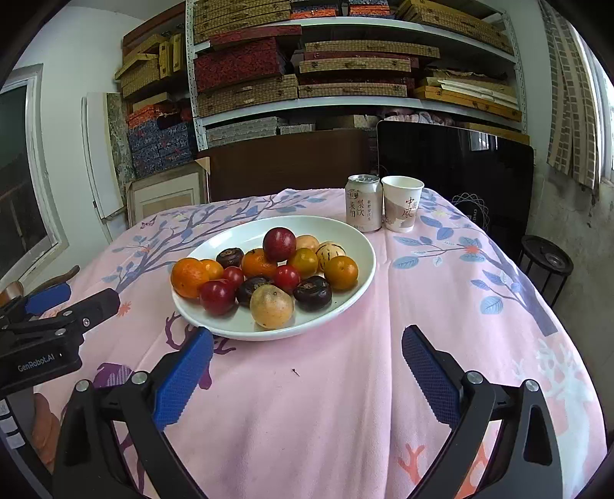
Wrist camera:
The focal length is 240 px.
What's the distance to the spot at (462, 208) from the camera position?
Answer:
0.996 m
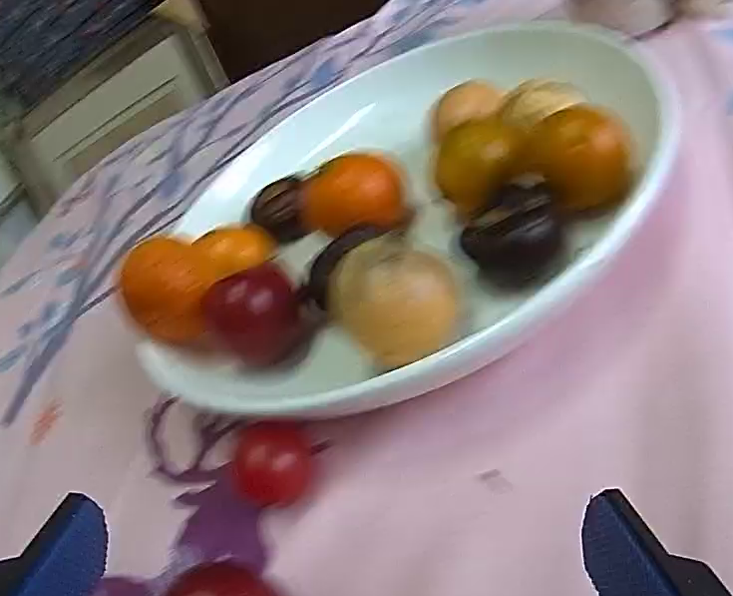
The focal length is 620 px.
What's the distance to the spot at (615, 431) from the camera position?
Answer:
0.163 m
